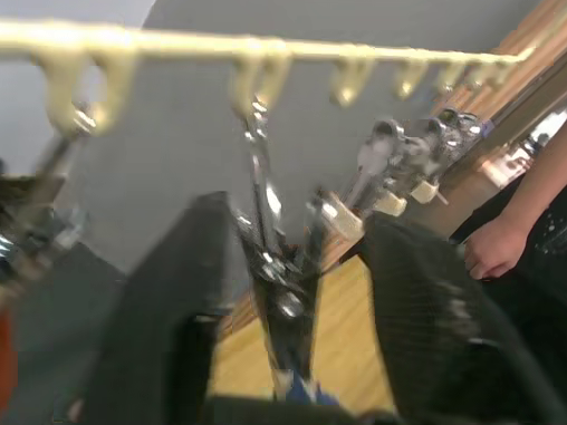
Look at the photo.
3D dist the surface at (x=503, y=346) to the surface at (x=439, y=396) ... 0.5 in
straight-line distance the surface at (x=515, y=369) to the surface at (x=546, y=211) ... 33.5 in
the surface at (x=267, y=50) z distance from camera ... 4.8 in
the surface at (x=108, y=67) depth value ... 4.0 in
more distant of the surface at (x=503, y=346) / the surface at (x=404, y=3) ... the surface at (x=404, y=3)
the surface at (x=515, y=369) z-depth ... 2.6 in
